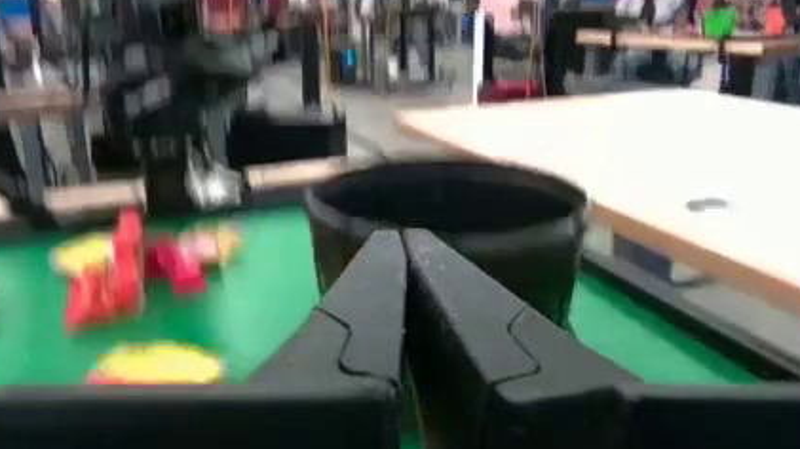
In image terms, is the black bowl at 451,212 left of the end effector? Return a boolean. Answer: False
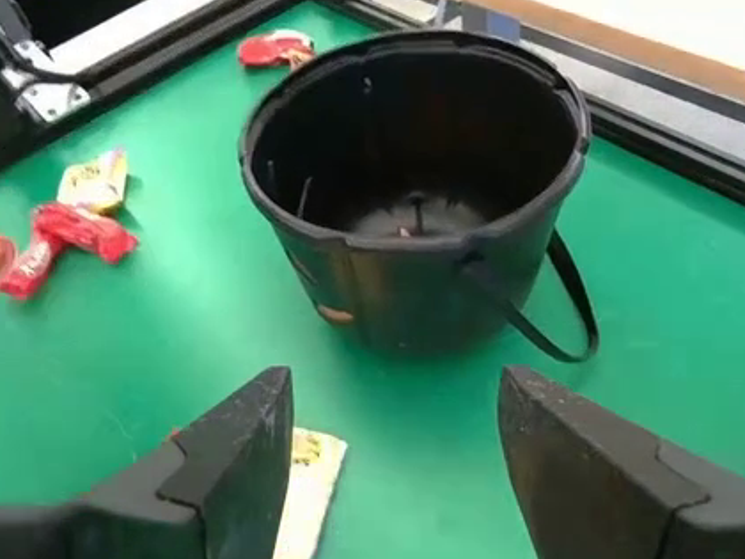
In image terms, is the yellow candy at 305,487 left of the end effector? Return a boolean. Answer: True
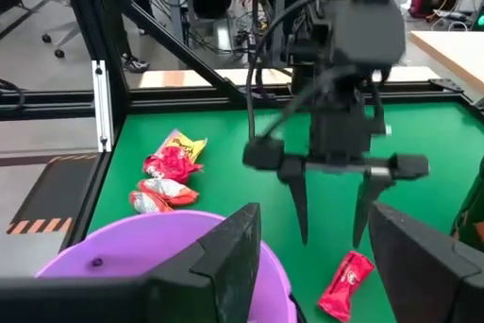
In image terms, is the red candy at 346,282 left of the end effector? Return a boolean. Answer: False
